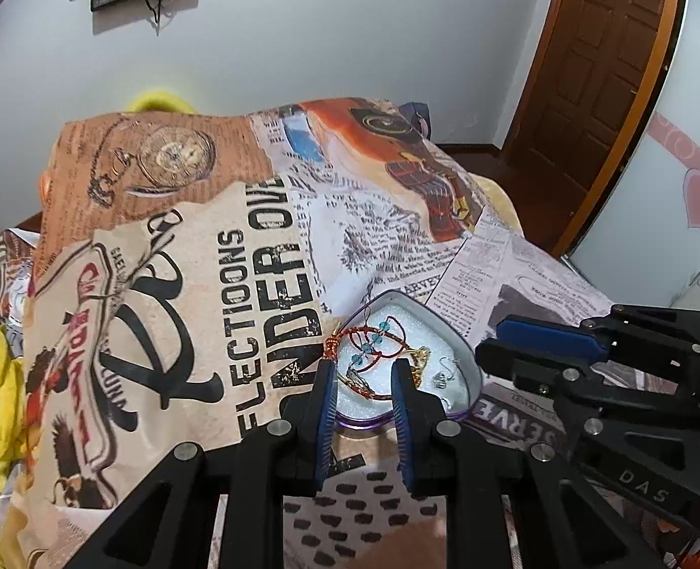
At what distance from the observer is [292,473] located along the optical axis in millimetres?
66

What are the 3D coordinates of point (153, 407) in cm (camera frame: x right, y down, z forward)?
(-12.5, 7.6, 15.6)

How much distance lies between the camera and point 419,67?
50.75 inches

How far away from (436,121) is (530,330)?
1.83m

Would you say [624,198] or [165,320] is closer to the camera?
[165,320]

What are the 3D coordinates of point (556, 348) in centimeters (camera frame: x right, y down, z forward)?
(9.5, 3.0, 12.0)

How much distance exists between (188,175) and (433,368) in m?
0.41

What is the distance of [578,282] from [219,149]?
21.24 inches

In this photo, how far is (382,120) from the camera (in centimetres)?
60.7

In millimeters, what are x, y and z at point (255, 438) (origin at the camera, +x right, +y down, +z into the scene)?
(-26, 41, 73)

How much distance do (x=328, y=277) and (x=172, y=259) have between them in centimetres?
13.4

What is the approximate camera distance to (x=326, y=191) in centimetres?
33.4

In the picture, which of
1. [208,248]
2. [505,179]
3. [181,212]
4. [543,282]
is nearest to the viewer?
[208,248]

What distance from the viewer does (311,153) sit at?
536 mm

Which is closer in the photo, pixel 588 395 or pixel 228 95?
pixel 588 395

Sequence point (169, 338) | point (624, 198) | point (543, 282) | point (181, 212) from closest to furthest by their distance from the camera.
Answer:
point (169, 338) < point (543, 282) < point (181, 212) < point (624, 198)

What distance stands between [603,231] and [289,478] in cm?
134.2

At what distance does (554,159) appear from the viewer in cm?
151.0

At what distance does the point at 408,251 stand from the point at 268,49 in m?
1.19

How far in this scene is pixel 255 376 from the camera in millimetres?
193

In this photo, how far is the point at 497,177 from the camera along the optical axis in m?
1.75

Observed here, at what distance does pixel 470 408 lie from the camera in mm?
165

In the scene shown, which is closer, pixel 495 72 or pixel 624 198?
pixel 624 198
